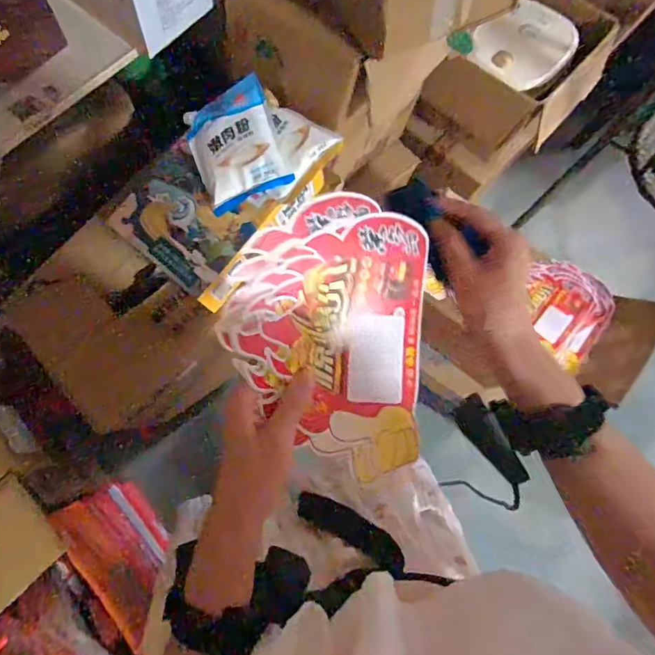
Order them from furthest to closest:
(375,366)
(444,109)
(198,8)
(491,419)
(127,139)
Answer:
1. (444,109)
2. (127,139)
3. (198,8)
4. (491,419)
5. (375,366)

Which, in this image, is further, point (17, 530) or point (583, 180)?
point (583, 180)

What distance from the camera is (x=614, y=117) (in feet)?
4.386

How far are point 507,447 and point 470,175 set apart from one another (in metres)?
1.066

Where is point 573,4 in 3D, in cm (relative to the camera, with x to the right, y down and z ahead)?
(55.9, -76.3, 109.6)

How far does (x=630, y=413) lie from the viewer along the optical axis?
1.683 metres

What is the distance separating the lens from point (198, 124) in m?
0.733

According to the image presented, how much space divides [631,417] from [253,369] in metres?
1.683

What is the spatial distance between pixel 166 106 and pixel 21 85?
0.769ft

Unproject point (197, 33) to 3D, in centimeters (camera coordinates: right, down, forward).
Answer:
(-22.3, -50.5, 70.2)

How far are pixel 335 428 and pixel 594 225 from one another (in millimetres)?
1676

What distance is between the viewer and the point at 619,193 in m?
1.569

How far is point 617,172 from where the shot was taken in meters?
1.503

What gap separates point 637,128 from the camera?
1286 millimetres

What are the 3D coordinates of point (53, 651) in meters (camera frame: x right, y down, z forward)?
(-0.410, 0.467, 0.688)

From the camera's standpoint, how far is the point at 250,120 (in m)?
0.721

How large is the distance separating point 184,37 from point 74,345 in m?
0.577

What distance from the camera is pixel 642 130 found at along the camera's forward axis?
50.19 inches

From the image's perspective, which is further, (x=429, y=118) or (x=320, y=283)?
(x=429, y=118)

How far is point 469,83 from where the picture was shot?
113.9 centimetres

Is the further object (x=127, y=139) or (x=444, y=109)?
(x=444, y=109)

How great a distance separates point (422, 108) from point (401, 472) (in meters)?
1.039

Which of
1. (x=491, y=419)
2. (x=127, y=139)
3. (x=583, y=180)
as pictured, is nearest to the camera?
(x=491, y=419)
